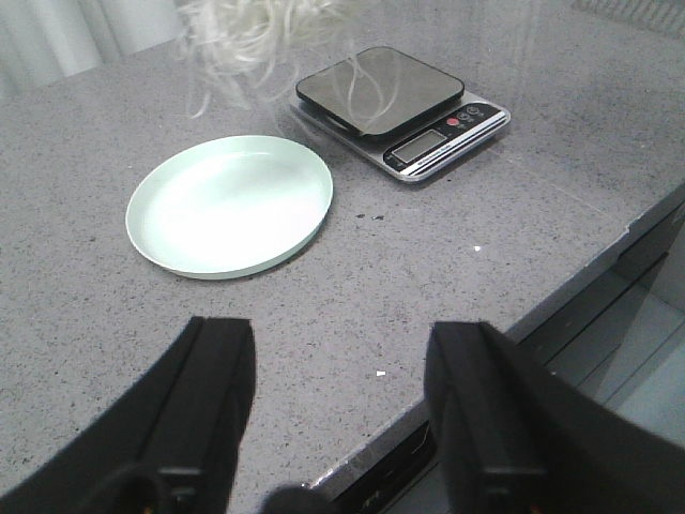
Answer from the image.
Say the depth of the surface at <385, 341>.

About 37.4 cm.

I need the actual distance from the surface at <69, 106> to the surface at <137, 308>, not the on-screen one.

About 36.7 cm.

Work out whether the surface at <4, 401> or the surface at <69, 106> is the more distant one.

The surface at <69, 106>.

